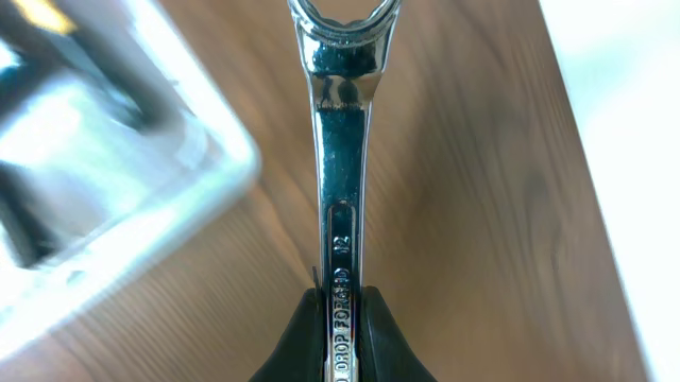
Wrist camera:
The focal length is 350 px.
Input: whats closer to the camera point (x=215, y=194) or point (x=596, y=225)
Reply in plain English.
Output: Point (x=215, y=194), it seems.
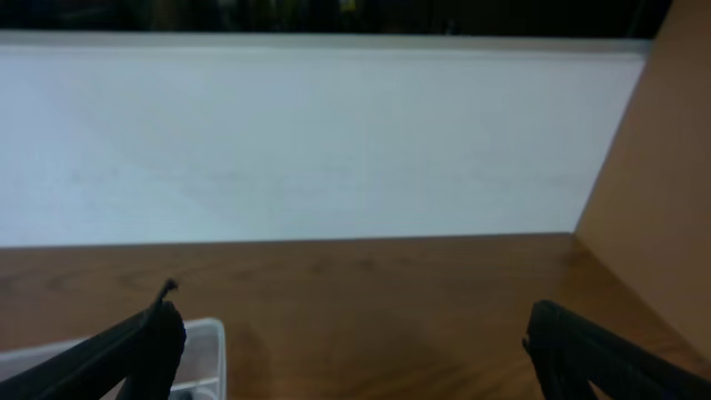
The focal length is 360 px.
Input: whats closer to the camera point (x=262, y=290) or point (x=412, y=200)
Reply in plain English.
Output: Point (x=262, y=290), it seems.
